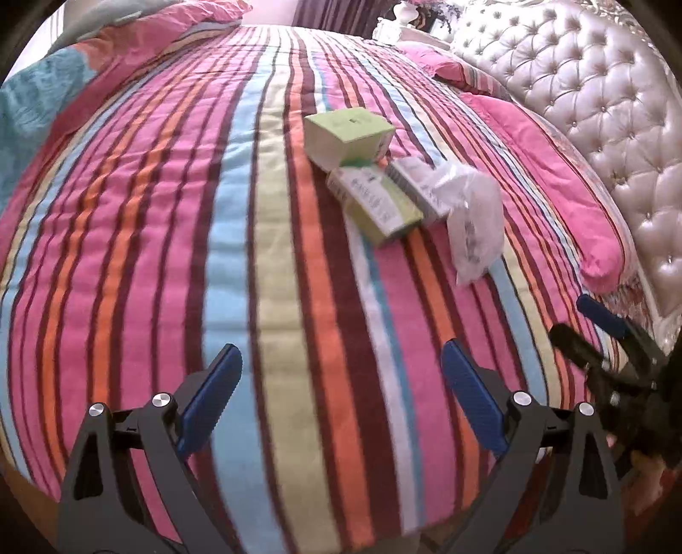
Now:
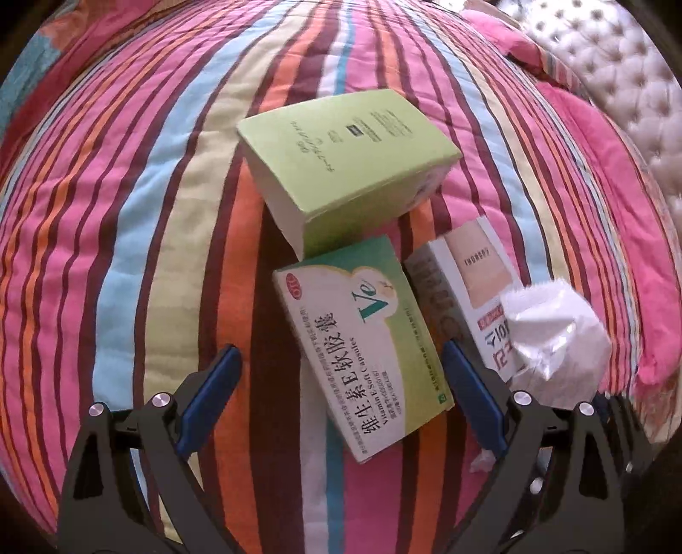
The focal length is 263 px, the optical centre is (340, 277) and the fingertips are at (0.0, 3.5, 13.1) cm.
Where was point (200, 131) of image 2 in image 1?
[259, 129]
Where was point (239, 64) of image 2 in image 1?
[265, 97]
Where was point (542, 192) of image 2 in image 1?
[456, 157]
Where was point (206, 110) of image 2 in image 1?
[257, 120]
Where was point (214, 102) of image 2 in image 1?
[260, 117]
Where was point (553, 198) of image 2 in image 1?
[466, 160]
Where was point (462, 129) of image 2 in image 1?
[399, 129]
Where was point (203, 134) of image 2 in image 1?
[261, 131]
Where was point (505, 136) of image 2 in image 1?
[428, 130]
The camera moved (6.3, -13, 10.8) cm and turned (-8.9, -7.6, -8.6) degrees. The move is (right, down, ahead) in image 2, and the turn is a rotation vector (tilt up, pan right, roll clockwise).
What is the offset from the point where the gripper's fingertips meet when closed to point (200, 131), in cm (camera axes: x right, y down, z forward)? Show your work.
Same point in image 1: (259, 129)
Lens distortion: too large to triangulate
Depth by eye ≈ 14.0 cm
Right of the camera ≈ -9.6 cm
Down from the camera ≈ -10.0 cm
From the fingertips = (right, down, depth) − fingertips = (-9.6, -10.0, 14.0) − (0.0, 3.5, 13.1) = (-9.6, -13.5, 0.9) cm
Between the fingers? no
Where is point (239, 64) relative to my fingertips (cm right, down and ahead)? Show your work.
Same point in image 1: (265, 97)
Lens distortion: too large to triangulate
Depth by eye ≈ 16.8 cm
Right of the camera ≈ -9.3 cm
Down from the camera ≈ -19.6 cm
From the fingertips = (right, down, depth) − fingertips = (-9.3, -19.6, 16.8) − (0.0, 3.5, 13.1) = (-9.3, -23.1, 3.7) cm
Between the fingers? no
